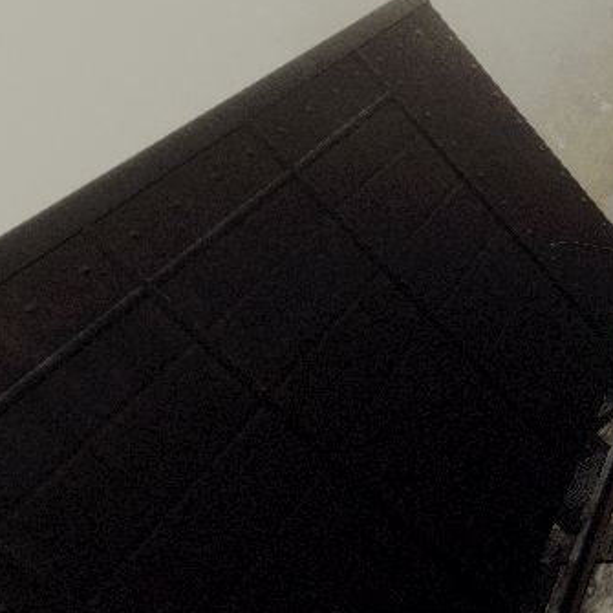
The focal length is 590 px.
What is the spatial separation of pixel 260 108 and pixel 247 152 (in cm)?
35

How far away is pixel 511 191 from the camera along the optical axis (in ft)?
16.7

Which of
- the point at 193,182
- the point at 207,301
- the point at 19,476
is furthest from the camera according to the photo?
the point at 193,182

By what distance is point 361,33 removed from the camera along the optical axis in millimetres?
4848

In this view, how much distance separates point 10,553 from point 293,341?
1.73 metres

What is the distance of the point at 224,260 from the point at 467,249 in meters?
2.01

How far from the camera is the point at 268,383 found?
346cm

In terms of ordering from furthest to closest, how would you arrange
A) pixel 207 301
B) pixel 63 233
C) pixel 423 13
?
pixel 423 13 → pixel 207 301 → pixel 63 233

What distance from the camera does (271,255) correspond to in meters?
3.79

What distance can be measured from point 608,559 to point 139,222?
462 centimetres

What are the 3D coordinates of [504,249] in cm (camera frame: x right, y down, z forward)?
(168, -48, 477)

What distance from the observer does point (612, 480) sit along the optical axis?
5.32 meters

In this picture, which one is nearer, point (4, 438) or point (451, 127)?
point (4, 438)

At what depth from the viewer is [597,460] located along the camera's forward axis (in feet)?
16.6

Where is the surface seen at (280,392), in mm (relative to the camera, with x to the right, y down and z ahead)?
(-130, 508, 3473)

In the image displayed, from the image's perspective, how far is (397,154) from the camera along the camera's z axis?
4612 millimetres

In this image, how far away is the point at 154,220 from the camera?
140 inches

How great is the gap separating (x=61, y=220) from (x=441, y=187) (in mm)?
2786

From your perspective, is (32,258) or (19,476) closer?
(19,476)

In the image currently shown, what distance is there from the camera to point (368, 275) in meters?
4.06

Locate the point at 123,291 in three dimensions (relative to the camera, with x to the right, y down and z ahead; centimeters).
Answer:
(-94, -7, 332)

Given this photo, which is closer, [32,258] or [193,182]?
[32,258]
